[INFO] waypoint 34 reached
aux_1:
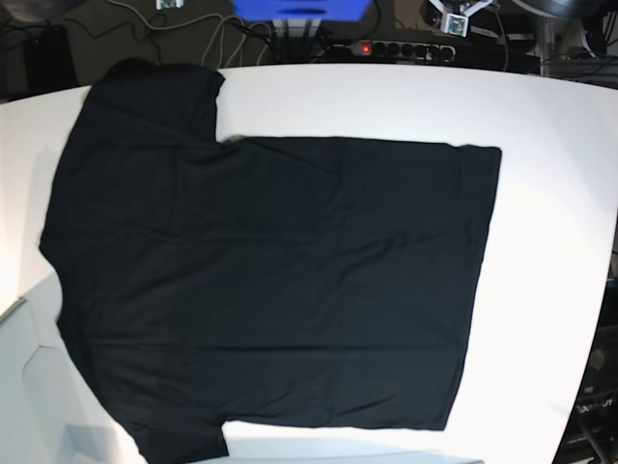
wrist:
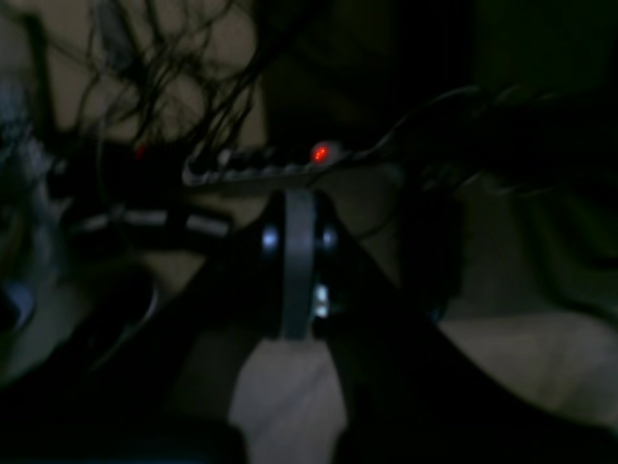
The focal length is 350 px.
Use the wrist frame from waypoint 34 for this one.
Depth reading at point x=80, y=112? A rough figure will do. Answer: 44 cm.
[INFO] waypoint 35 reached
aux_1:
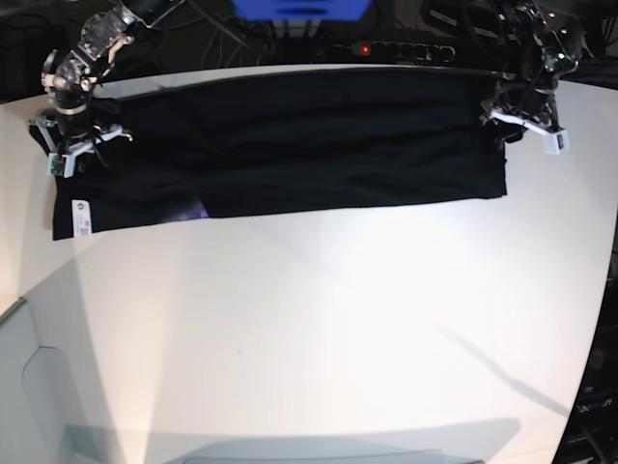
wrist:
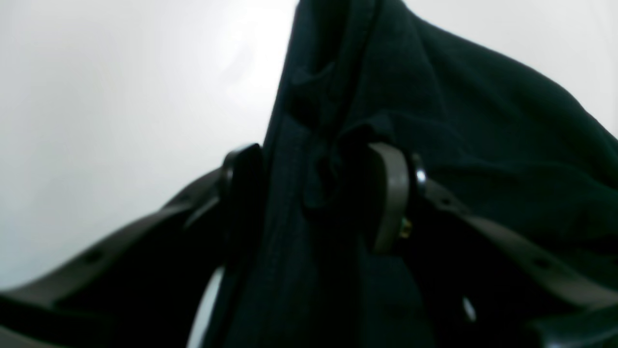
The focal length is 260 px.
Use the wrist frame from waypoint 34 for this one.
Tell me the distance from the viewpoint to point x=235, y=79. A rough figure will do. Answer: 41 cm.
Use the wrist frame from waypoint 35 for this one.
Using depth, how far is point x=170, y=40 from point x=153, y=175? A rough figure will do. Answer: 5 cm.
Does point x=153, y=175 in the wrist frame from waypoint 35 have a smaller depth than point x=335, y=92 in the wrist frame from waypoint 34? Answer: Yes.
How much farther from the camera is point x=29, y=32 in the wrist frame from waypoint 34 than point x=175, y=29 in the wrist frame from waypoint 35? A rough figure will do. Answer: 30 cm.
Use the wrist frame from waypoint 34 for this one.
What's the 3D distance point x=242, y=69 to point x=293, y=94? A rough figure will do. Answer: 7 cm.
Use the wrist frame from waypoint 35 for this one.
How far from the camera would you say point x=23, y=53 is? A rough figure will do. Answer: 9 cm.
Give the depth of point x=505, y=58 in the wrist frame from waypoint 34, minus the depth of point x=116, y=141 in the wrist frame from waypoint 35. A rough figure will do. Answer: 28 cm.
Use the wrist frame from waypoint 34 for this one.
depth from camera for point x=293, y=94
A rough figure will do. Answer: 41 cm.
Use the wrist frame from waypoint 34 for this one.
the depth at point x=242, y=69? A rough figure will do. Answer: 41 cm.
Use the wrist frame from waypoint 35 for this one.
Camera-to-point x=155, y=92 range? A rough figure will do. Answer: 10 cm.
